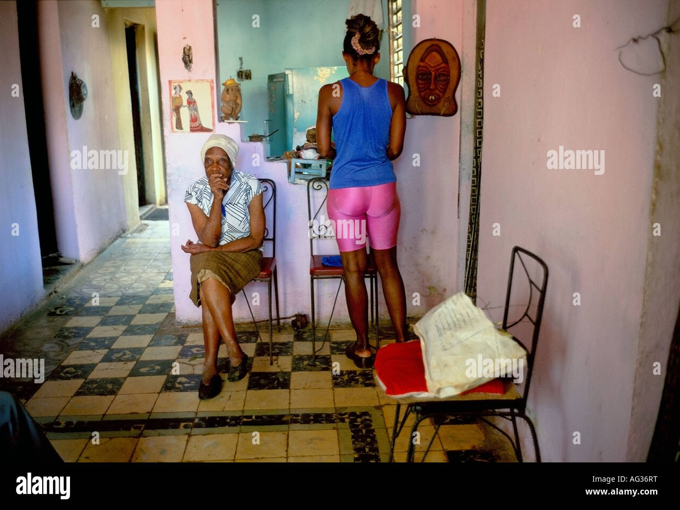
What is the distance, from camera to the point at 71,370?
10.8 ft

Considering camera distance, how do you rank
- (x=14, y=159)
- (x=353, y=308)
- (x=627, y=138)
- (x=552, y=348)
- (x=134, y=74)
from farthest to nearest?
(x=134, y=74) → (x=14, y=159) → (x=353, y=308) → (x=552, y=348) → (x=627, y=138)

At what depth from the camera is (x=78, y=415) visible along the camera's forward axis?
281 centimetres

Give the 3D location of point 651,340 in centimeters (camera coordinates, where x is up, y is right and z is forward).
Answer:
(-23, 84, 154)

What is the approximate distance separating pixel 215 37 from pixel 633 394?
314 cm

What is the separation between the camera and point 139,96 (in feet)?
27.7

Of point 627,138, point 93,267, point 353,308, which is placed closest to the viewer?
point 627,138

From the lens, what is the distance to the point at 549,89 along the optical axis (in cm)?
212

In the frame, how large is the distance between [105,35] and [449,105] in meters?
4.71

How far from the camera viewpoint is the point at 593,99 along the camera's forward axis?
178 centimetres

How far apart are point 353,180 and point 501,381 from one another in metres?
1.43

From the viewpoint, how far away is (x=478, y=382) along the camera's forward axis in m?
1.80

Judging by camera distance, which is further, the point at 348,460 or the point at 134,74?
the point at 134,74

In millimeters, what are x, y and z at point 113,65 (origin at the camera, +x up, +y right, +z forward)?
(2241, -2684, 6715)

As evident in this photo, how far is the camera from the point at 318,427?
2.66 meters

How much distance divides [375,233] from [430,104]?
1025 mm

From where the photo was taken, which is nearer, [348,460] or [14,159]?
[348,460]

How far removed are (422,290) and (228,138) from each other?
5.48 ft

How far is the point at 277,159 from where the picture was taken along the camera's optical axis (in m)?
3.78

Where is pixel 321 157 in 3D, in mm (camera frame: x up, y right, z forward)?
(601, -114, 3503)

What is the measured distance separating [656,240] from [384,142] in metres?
1.76

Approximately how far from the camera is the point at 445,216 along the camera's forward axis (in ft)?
12.5

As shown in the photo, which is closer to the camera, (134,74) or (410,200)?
(410,200)
